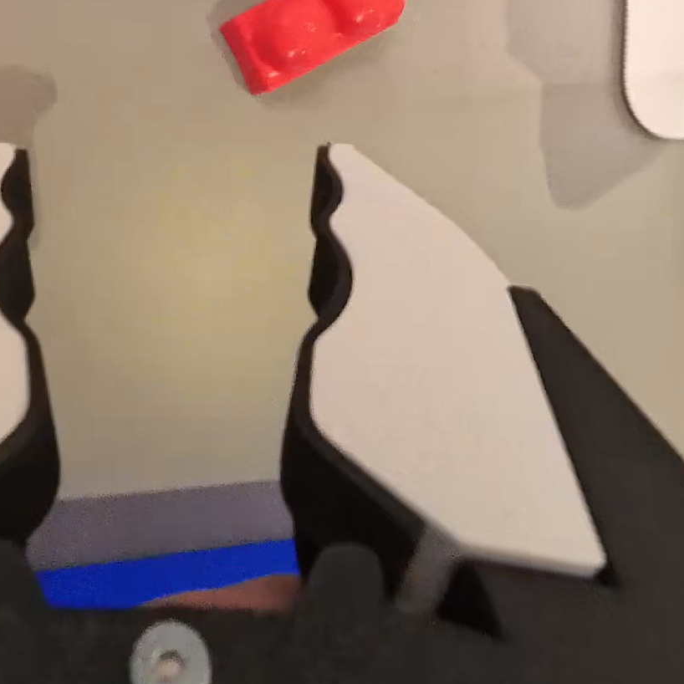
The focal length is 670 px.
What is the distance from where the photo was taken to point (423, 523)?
0.071 meters

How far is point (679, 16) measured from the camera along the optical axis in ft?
1.149

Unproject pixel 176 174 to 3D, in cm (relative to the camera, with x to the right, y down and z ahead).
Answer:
(-6.6, -6.7, 25.4)

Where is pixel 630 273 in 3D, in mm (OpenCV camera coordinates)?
(136, -40, 379)

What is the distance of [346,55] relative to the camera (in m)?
0.277

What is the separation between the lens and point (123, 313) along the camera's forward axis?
25.9cm

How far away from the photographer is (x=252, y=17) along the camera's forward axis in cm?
23.4

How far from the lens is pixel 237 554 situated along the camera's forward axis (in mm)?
301

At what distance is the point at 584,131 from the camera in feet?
1.132

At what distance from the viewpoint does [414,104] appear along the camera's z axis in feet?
0.977

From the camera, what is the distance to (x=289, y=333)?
0.297 metres

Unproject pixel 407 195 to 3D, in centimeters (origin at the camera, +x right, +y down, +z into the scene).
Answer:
(1.0, -2.5, 11.2)
